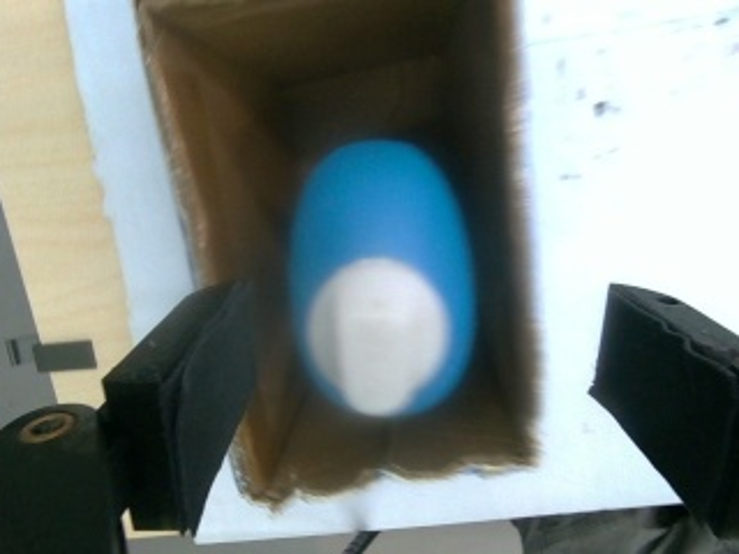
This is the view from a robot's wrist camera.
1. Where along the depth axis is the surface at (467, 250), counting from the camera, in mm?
149
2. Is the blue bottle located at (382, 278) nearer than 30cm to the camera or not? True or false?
True.
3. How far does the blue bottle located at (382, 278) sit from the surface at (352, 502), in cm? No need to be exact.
27
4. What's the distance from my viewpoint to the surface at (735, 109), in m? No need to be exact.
0.28
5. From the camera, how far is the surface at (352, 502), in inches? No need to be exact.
14
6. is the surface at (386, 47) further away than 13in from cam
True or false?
False.
